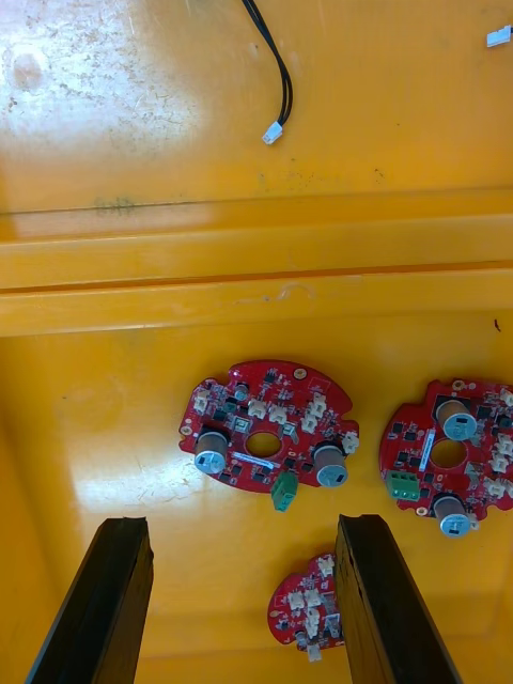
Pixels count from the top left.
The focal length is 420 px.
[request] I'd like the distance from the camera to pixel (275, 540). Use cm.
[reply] ~26.4 cm
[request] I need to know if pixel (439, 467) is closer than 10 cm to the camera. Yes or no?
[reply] No
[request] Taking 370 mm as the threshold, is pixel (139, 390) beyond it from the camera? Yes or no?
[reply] No
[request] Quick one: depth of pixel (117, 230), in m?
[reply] ~0.144 m
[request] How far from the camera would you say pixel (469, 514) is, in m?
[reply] ~0.246 m
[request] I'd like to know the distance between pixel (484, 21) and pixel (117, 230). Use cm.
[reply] ~17.2 cm
